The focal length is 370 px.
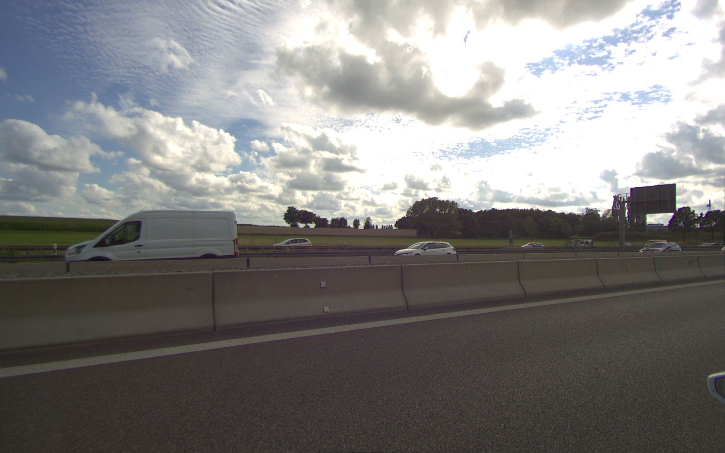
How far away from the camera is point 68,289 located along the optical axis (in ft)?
15.5

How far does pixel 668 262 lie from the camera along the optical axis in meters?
13.4

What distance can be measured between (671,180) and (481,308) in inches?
2120

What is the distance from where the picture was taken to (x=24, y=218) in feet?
256

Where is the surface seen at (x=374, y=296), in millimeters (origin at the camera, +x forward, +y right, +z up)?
(6919, 164, -1195)

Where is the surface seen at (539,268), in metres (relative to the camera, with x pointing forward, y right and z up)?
(9.67, 4.53, -0.98)

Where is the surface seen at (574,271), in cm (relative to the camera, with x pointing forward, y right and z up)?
(1044, 587, -114)

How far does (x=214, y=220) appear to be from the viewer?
13.8 meters

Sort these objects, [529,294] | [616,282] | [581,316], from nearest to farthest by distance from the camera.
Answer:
[581,316] < [529,294] < [616,282]

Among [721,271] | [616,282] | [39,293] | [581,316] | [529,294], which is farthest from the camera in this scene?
[721,271]

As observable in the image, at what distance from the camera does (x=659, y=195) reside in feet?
153

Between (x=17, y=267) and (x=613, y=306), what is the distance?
1172 cm

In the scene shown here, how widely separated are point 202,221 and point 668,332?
13256 mm

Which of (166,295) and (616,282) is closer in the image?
(166,295)

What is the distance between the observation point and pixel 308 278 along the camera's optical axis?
6386 millimetres

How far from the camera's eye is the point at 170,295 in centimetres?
530

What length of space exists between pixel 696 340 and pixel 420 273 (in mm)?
4327

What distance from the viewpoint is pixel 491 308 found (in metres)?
7.16

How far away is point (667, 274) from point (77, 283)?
16.4 m

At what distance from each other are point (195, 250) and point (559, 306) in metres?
11.7

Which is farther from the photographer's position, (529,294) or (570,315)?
(529,294)

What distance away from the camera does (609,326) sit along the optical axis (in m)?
5.95

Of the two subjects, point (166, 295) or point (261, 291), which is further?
point (261, 291)
